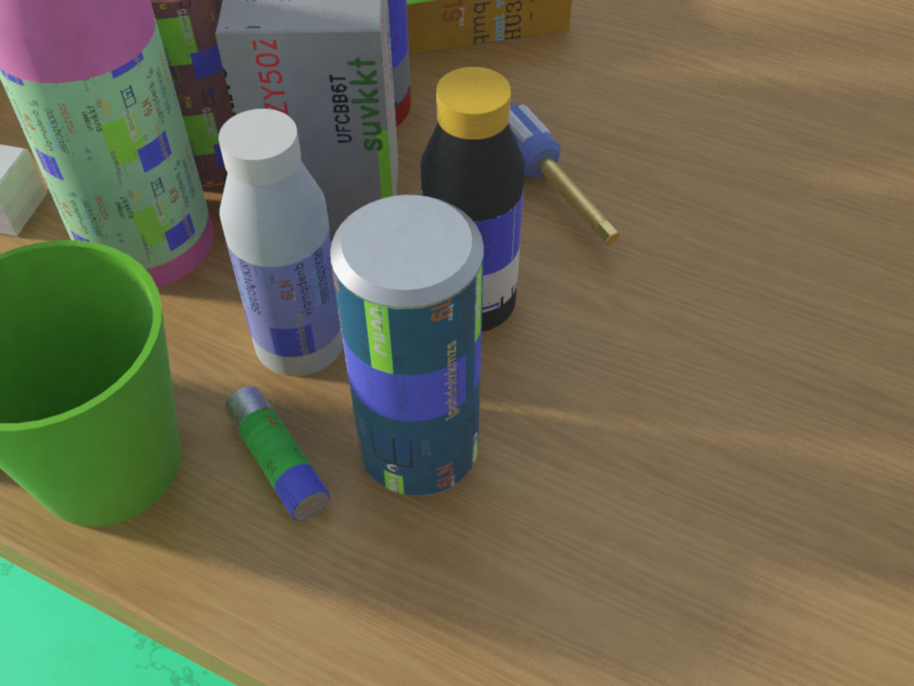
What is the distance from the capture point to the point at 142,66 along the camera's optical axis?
16.65 inches

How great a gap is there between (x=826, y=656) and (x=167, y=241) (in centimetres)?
34.8

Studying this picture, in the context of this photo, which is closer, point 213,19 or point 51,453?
point 51,453

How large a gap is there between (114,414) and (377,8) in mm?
209

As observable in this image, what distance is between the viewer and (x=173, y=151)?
46.4 centimetres

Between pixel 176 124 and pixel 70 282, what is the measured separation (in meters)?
0.10

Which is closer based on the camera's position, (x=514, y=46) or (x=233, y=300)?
(x=233, y=300)

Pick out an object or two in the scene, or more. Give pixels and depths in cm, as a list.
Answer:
- box [320,88]: 45.3 cm
- battery [277,453]: 42.6 cm

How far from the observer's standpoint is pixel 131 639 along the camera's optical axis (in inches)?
49.48

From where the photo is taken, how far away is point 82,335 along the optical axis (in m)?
0.43

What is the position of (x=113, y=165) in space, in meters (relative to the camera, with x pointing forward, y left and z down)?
(0.444, 0.152, -0.079)

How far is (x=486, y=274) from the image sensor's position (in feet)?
1.50

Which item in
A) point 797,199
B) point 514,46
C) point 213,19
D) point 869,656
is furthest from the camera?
point 514,46

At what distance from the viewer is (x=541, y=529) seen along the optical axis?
424mm

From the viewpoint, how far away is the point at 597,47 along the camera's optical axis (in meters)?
0.63

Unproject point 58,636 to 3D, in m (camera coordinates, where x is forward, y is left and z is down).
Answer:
(1.260, 0.502, 0.369)

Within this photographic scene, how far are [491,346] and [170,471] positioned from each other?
16.0 centimetres

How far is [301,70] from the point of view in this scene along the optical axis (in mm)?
445
